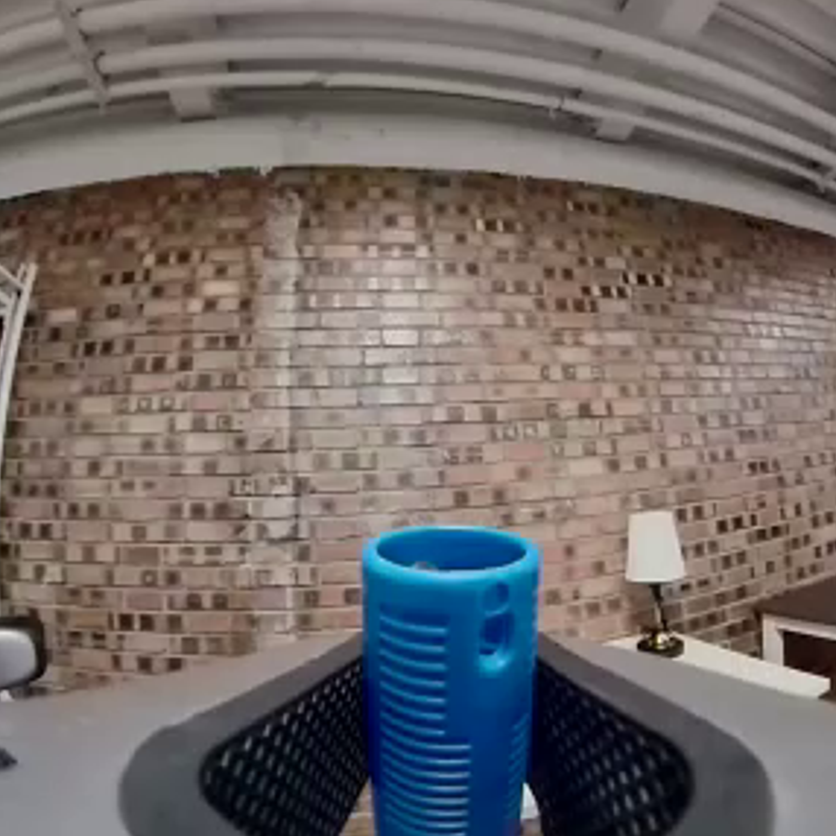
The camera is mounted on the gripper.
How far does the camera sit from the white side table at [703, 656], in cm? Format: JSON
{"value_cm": 94.5}
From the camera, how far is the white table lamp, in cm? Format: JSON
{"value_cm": 103.7}
